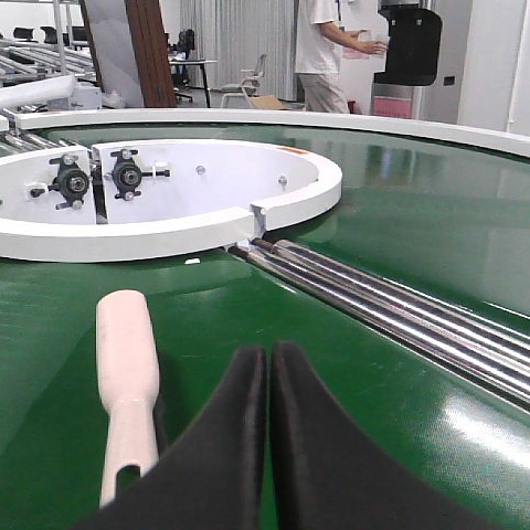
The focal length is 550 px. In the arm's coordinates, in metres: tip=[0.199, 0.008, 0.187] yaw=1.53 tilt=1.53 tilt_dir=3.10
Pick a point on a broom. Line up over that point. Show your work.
Broom: pixel (126, 377)
Spot straight below the gripper: below the picture
Gap right in the picture ≈ -0.080 m
Gap up in the picture ≈ 0.172 m
Picture right, in the arm's axes = (cos(yaw), sin(yaw)) = (cos(1.53), sin(1.53)) = (0.041, 0.999)
Picture up, in the arm's axes = (-sin(yaw), cos(yaw)) = (-0.999, 0.041)
Move = gap right × picture right + gap up × picture up = -0.080 × (0.041, 0.999) + 0.172 × (-0.999, 0.041) = (-0.175, -0.073) m
New position = tip + move = (0.199, 0.008) + (-0.175, -0.073) = (0.024, -0.065) m
Length of the move = √((-0.175)² + (-0.073)²) = 0.190 m
Lined up before moving (within 0.02 m)? 0.190 ≥ 0.02, so no
